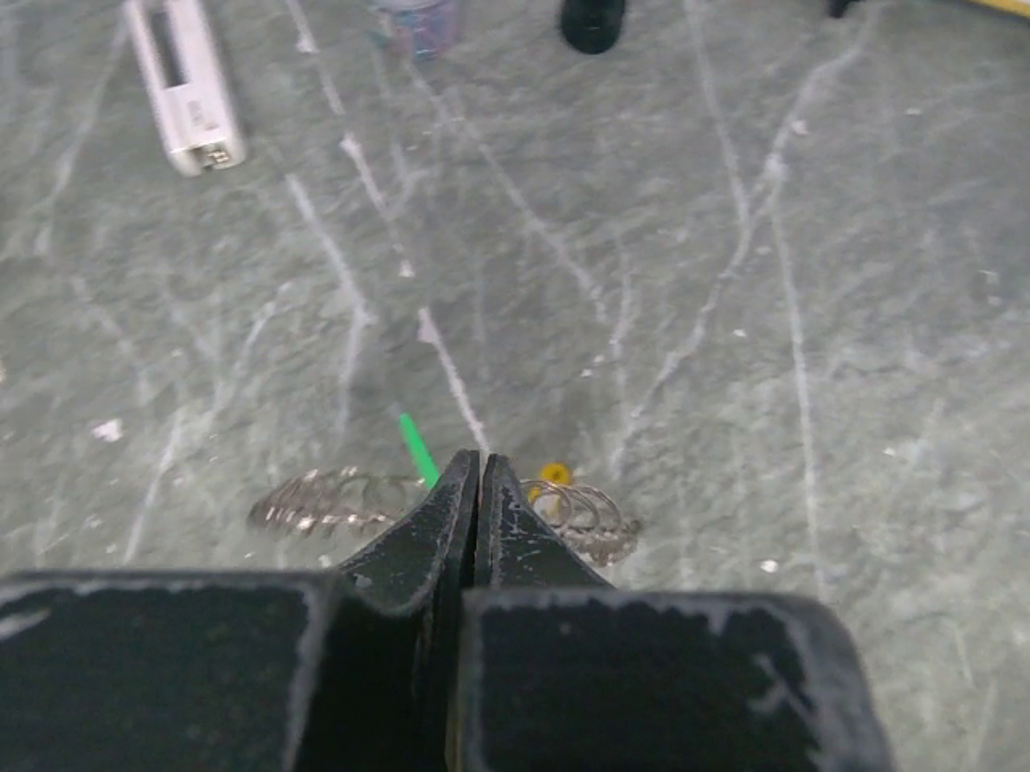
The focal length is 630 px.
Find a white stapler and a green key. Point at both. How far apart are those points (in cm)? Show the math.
White stapler: at (185, 89), depth ~ 33.9 cm
Green key: at (417, 449), depth ~ 34.1 cm
Difference across the image ~ 23.3 cm
Depth difference = 34.1 - 33.9 = 0.2 cm
Straight-line distance = sqrt(difference across the image**2 + depth difference**2) = sqrt(23.3**2 + 0.2**2) = 23.3 cm
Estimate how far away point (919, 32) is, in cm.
40.5
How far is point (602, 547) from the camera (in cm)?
32.3
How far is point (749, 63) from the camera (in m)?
0.394
